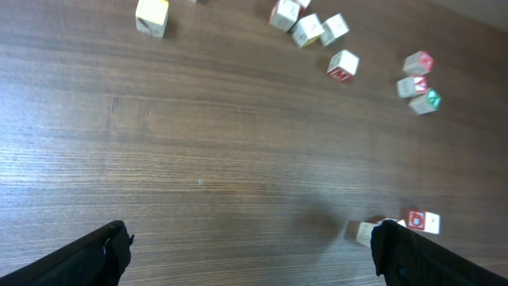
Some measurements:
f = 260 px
<question>The red-lettered cube located at (344, 62) — how wide is it in reality, in millimetres? A rough figure will do.</question>
<answer>About 42 mm</answer>
<question>hey which is further back, the cream cube located at (155, 20) or the red-lettered cube located at (344, 62)</question>
<answer>The red-lettered cube</answer>
